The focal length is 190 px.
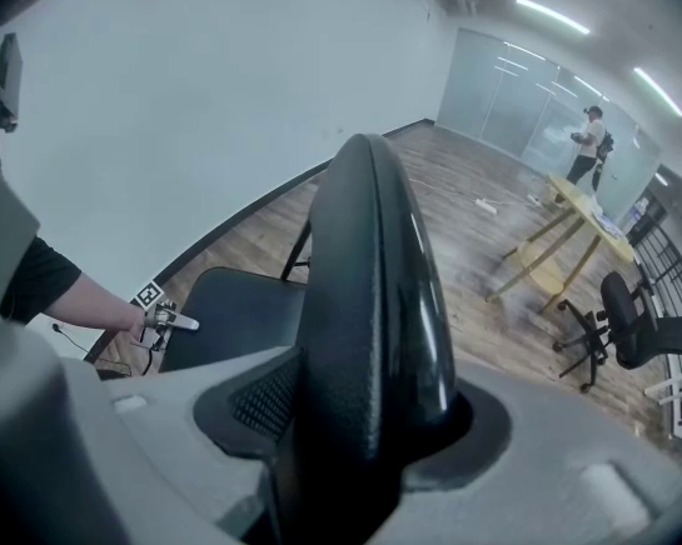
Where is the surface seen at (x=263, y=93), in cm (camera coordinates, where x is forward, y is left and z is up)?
(77.0, 46.3, 101.2)

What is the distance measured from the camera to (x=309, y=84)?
3.063ft

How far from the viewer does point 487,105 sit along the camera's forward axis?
212.3 centimetres

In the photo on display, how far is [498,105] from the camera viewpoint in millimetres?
1992

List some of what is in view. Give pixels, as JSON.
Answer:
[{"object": "yellow table", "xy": [575, 229]}, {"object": "distant person", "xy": [592, 134]}]

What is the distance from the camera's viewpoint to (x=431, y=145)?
216.4 cm

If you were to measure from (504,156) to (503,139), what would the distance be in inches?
15.42

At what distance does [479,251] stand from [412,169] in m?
1.116

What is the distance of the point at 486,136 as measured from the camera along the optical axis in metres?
2.537

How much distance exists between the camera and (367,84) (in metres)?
1.302

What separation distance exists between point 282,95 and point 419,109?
3036 mm

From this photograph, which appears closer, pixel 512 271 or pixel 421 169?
pixel 512 271

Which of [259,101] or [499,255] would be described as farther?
[499,255]

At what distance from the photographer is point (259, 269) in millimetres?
1003

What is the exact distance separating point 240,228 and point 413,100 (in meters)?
3.174

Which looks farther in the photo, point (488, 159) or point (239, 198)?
point (488, 159)

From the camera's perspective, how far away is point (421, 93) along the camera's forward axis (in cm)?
218.9

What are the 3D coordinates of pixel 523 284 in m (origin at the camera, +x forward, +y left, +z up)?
(0.982, -1.254, -0.109)
